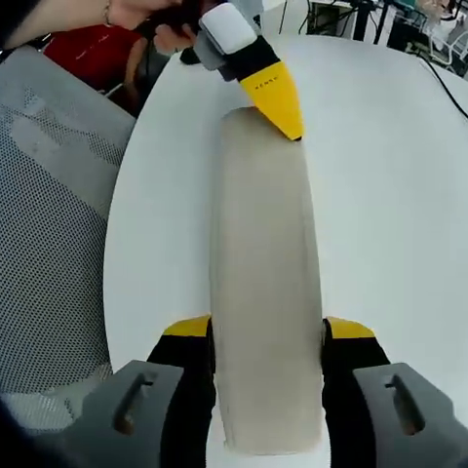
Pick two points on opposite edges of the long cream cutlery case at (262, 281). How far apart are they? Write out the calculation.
Real size ≈ 5.7 cm
Edge pixels: (211, 283), (319, 279)
Apparent size = √((319 - 211)² + (283 - 279)²) = 108 px
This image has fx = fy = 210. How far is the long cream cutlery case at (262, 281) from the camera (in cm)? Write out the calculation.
Distance = focal length · real size / apparent size = 210 · 5.7 / 108 = 11.1 cm
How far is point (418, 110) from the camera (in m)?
0.20
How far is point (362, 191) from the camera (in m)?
0.16
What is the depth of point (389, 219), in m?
0.15
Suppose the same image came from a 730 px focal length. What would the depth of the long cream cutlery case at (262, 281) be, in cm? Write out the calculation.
Distance = focal length · real size / apparent size = 730 · 5.7 / 108 = 38.5 cm
